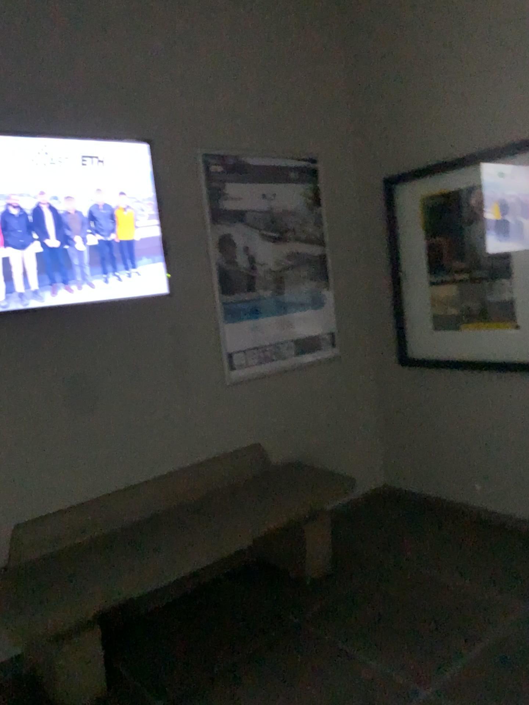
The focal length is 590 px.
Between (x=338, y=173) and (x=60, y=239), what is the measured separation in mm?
1817

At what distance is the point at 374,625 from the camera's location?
2465mm

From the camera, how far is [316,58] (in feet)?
11.5

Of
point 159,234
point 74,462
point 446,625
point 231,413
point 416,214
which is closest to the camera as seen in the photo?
point 446,625

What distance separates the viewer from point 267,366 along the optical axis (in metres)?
3.28

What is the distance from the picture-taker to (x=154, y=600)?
2.82 metres

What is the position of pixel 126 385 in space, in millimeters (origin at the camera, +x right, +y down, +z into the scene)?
(-641, 192, 2764)

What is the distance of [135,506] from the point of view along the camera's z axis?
107 inches

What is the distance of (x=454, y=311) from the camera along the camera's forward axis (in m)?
3.29

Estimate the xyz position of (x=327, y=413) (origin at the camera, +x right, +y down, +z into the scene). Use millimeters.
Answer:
(396, 419, 3611)

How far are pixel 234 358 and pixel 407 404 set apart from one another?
3.93 feet

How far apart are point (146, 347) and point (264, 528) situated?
1.01m

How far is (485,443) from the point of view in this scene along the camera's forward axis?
326 cm

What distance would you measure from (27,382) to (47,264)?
50 cm

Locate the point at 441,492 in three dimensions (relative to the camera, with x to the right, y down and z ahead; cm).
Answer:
(107, 90, 356)

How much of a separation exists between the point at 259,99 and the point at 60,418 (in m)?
2.00

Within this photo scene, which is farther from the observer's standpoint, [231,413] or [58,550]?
[231,413]

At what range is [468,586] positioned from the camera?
267 cm

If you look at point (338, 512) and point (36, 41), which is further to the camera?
point (338, 512)

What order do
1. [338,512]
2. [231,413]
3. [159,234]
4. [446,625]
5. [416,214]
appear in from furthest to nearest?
[338,512]
[416,214]
[231,413]
[159,234]
[446,625]

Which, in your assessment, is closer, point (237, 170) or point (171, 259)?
point (171, 259)

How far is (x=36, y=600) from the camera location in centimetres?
210

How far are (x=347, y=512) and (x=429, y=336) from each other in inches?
46.8
